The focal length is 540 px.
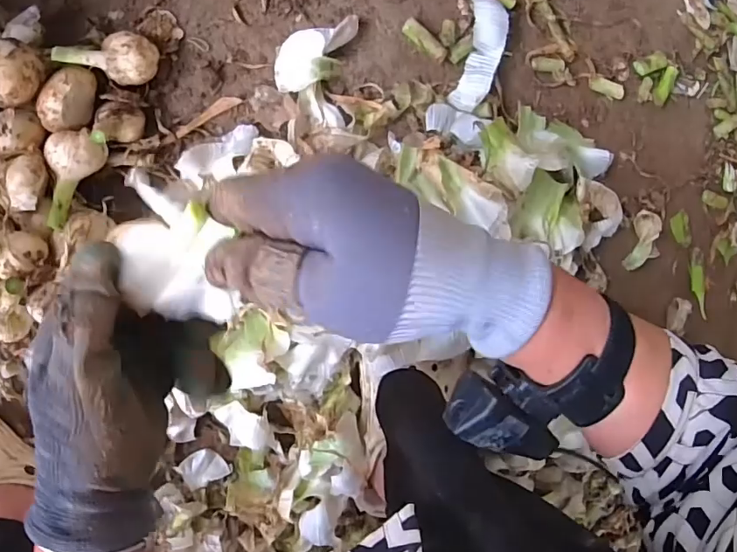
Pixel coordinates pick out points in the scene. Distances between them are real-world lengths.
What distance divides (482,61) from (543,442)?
344 millimetres

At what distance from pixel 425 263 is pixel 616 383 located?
0.381 ft

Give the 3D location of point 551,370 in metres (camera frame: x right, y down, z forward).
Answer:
(0.085, 0.039, 0.235)

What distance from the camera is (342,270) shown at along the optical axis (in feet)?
0.657

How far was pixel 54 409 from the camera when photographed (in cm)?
18.9

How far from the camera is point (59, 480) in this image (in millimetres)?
195

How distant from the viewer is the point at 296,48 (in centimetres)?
44.1

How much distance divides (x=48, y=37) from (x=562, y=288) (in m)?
0.458

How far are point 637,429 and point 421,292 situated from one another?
5.50 inches

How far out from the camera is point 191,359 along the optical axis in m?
0.242

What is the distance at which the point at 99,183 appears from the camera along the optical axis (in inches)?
17.12

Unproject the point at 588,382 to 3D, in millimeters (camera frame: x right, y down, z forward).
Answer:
(103, 43, 231)

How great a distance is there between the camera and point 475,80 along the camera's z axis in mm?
472

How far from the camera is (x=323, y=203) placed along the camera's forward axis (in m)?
0.203

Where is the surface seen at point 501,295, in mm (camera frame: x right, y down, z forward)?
(54, 6, 214)

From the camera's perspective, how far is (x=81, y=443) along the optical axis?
0.191 metres
